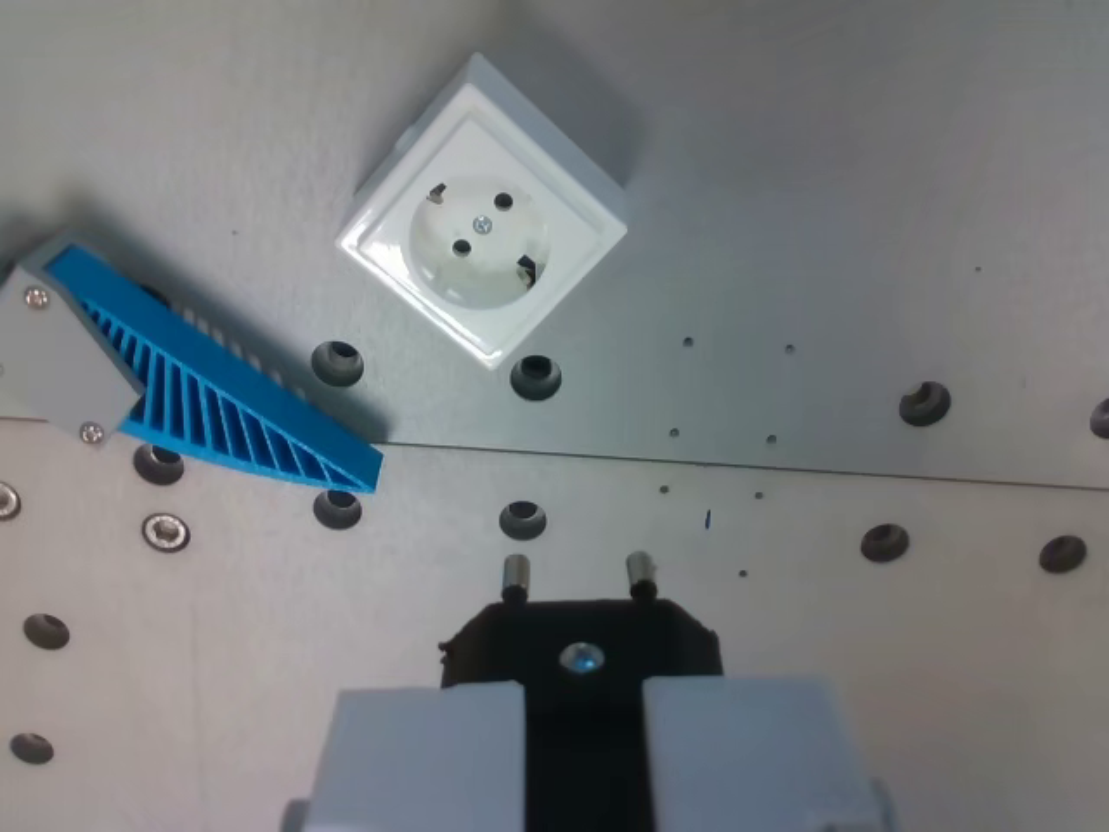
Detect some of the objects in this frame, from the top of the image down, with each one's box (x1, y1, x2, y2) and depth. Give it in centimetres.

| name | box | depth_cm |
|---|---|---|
| white power socket | [338, 54, 627, 369] | 31.4 |
| blue ribbed plastic part | [45, 246, 381, 492] | 34.6 |

